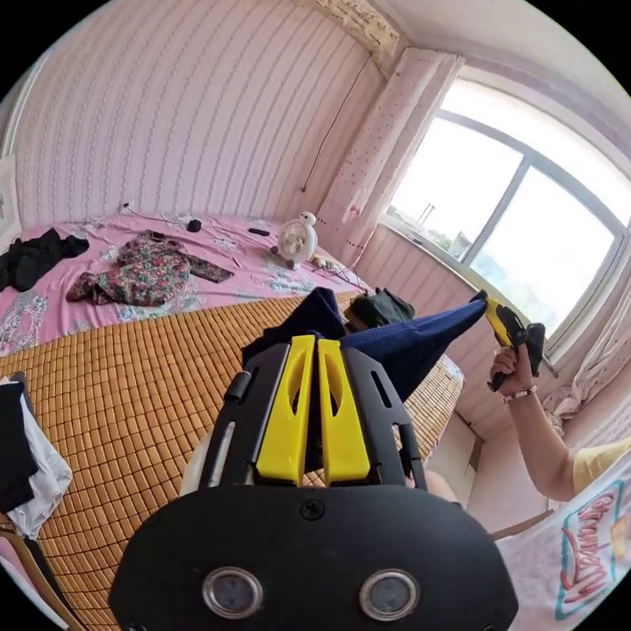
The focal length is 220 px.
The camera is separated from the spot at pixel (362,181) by 183.1 cm.
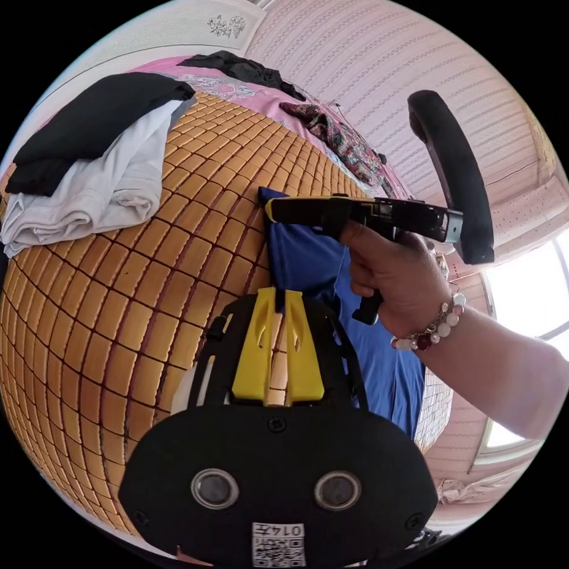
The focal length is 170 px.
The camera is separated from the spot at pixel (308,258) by 22.0 cm.
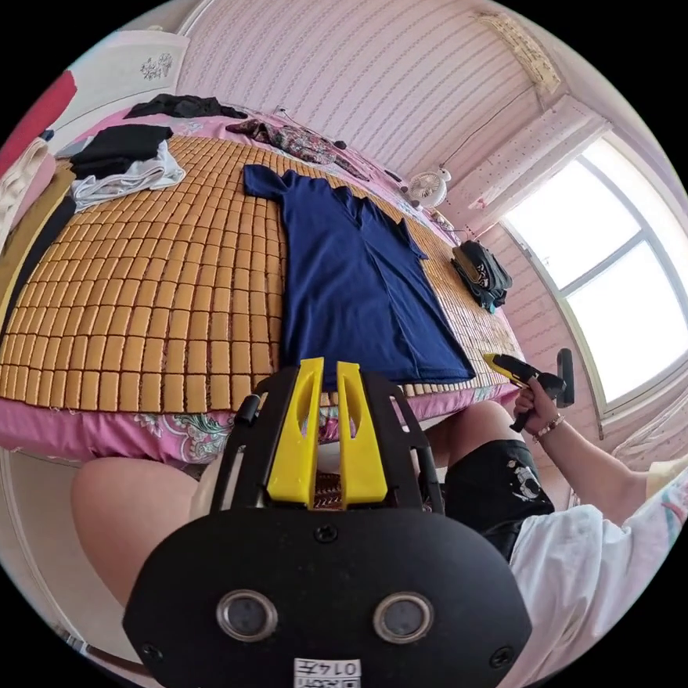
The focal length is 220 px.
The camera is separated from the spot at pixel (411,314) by 46.3 cm.
